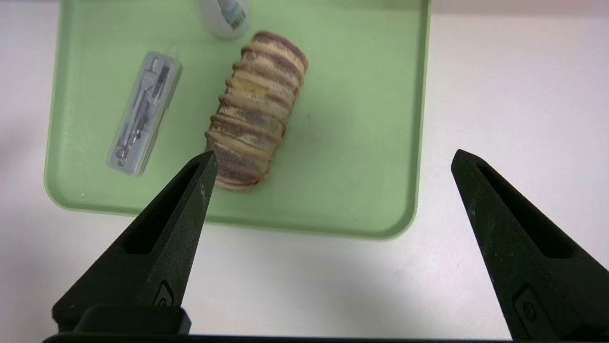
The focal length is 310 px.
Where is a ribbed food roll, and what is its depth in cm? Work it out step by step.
Location: (246, 131)
Opposite edges: (222, 186), (284, 37)
Span in pixels = sqrt((284 - 222)^2 + (186 - 37)^2) = 161 px
Actual span: about 14.4 cm
Distance = focal length * actual span / span in pixels = 310 * 14.4 / 161 = 27.7 cm
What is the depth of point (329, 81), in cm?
30.6
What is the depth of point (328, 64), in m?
0.306
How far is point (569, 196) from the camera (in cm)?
28.3
